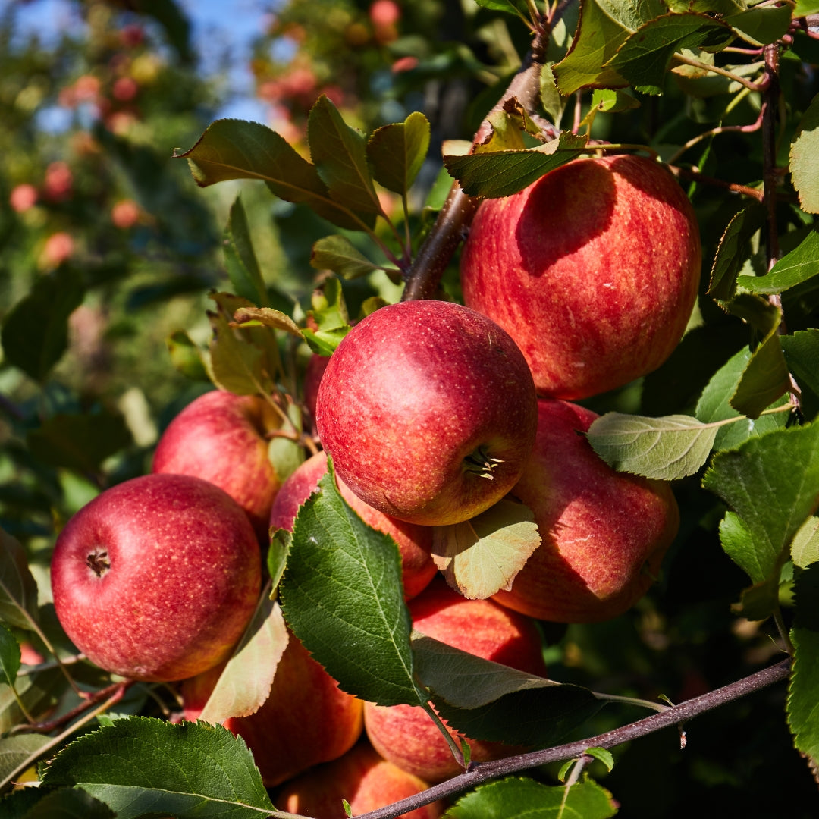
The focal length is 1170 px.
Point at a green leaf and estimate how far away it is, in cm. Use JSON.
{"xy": [349, 600], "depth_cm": 36.6}
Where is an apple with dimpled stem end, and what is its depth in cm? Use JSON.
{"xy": [588, 272], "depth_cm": 39.5}
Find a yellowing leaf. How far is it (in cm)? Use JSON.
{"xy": [487, 549], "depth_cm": 38.7}
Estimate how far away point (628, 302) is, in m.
0.40
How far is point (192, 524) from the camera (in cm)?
42.7
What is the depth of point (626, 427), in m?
0.40
